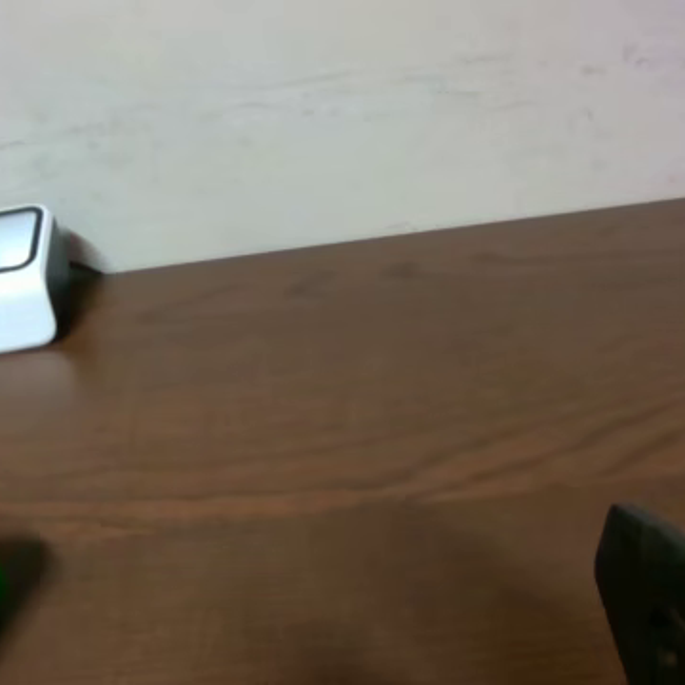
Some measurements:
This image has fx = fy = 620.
Does a 30 in forward stroke of the gripper leave the fingertips short of the white cube scanner?
No

Looking at this shot, are the fingertips on the left side of the white cube scanner?
No

